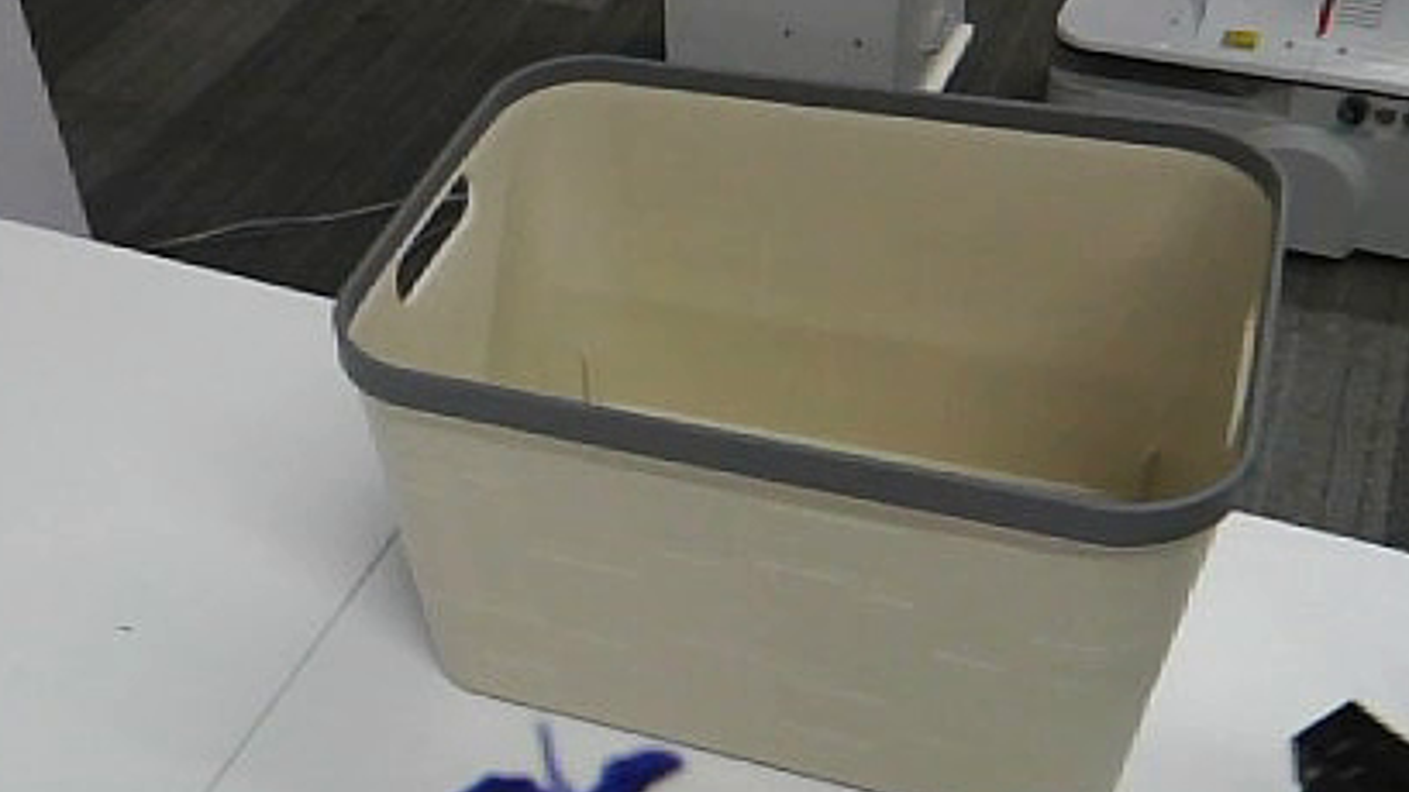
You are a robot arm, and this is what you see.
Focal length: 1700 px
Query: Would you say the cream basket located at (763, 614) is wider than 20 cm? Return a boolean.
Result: True
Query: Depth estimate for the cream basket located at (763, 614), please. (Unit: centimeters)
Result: 68.8 cm
